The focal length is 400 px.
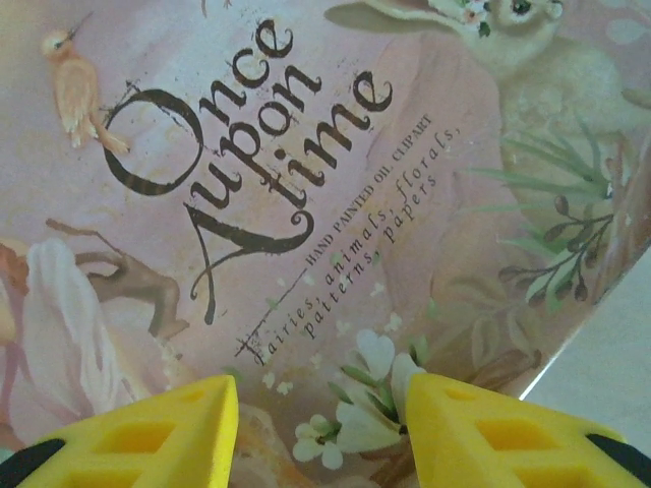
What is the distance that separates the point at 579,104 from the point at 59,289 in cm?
12.8

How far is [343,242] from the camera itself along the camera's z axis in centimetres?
9.1

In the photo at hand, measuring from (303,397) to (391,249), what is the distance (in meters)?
0.039

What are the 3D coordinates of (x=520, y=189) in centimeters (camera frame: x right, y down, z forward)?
(4.5, -1.2, 8.9)

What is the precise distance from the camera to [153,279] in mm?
93

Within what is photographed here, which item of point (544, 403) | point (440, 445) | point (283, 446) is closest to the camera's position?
point (440, 445)

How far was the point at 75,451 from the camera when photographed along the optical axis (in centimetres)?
6.1

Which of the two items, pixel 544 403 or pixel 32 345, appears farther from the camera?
pixel 544 403

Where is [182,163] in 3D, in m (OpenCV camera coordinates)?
(-0.032, -0.019, 0.093)

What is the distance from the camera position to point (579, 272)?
88 mm

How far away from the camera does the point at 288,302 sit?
9.1cm

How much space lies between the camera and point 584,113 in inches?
3.49

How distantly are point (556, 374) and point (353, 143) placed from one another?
144 mm

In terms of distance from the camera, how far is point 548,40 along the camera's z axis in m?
0.089

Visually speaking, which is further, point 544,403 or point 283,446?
point 544,403

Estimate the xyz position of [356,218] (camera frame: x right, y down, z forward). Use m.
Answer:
(0.008, -0.006, 0.091)

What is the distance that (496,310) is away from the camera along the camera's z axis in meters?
0.088

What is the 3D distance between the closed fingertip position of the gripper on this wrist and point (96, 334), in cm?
5.5

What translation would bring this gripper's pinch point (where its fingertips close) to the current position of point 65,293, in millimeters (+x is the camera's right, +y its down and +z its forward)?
(-61, -24, 1)

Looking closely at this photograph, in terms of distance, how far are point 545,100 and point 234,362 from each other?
0.304 feet

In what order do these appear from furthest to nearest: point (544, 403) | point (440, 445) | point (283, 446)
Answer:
point (544, 403) → point (283, 446) → point (440, 445)

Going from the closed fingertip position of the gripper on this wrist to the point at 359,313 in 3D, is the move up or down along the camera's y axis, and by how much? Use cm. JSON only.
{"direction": "up", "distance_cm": 2.0}

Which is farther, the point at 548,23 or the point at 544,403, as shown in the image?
the point at 544,403

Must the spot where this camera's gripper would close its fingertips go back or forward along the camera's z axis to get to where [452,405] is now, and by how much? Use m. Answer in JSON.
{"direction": "back", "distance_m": 0.019}

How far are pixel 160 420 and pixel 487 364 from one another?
6.9 cm

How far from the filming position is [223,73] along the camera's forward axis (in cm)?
9.4

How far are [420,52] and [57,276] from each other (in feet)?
0.329
